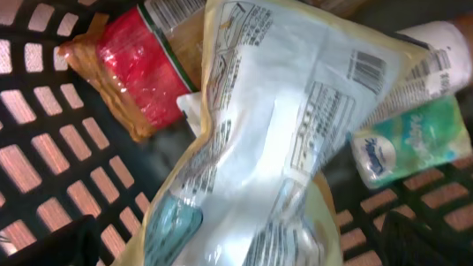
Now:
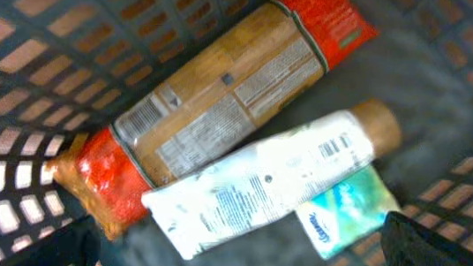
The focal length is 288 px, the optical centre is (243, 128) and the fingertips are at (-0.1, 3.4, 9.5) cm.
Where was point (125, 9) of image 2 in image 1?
out of view
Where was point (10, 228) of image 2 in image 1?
[25, 120]
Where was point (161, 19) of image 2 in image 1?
out of view
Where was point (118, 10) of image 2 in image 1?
out of view
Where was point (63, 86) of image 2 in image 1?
out of view
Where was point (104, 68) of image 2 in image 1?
out of view
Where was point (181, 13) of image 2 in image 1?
out of view
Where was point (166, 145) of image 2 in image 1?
[210, 39]
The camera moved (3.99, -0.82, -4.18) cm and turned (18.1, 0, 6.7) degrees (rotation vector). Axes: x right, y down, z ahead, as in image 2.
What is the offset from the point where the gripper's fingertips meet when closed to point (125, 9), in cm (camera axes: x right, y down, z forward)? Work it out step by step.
Same point in image 1: out of view, so can't triangulate
Depth: about 18.5 cm
Right of the camera = (x - centre x) * depth / focal length = (125 - 243) * 18.5 / 288 = -7.6 cm
Down from the camera = (y - centre y) * depth / focal length = (9 - 128) * 18.5 / 288 = -7.6 cm
From the fingertips = (right, down, depth) - fingertips = (-7.6, -7.6, 18.5) - (-0.1, 3.4, 9.5) = (-7.5, -11.0, 9.0) cm
Would closing now pinch that exact spot? no
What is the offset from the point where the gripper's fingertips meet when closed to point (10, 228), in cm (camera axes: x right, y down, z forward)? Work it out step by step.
Same point in image 1: (25, 120)
Lens distortion: small, but the parallax is too slight for a reliable depth
Depth: about 20.0 cm
Right of the camera: about -16.4 cm
Down from the camera: about 7.1 cm
From the fingertips = (right, down, depth) - fingertips = (-16.4, 7.1, 20.0) - (-0.1, 3.4, 9.5) = (-16.3, 3.7, 10.5) cm
Would closing now pinch that exact spot? no
